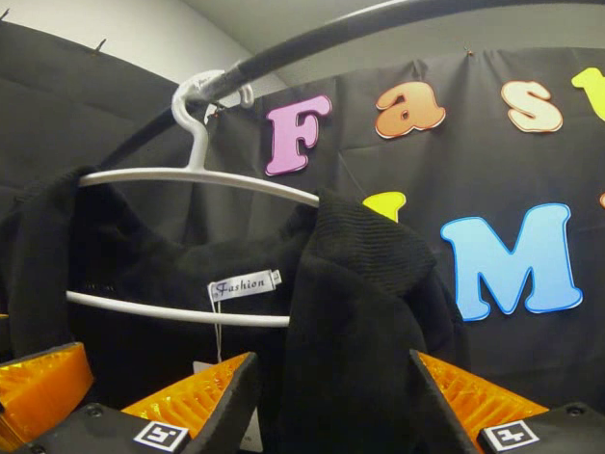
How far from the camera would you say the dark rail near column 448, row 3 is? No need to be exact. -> It's roughly 10 cm from the lens.
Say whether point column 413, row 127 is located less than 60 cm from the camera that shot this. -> no
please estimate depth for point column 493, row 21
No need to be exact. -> I'd say 156 cm.
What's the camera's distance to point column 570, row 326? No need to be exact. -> The camera is 44 cm from point column 570, row 326.
